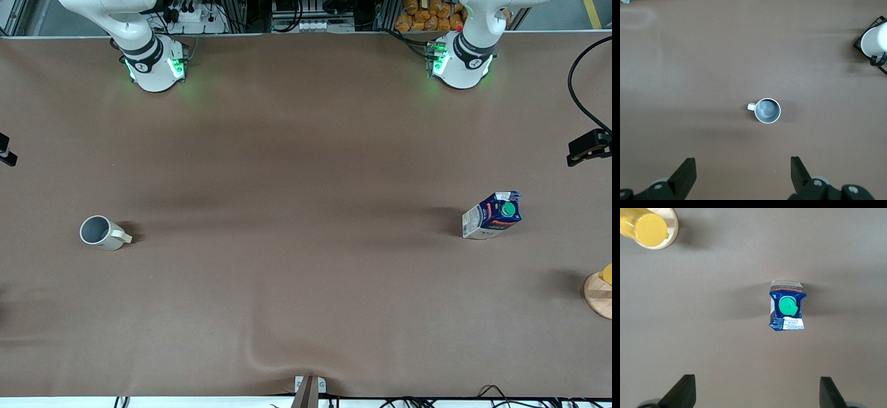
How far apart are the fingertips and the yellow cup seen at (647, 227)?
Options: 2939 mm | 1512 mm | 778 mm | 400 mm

400 mm

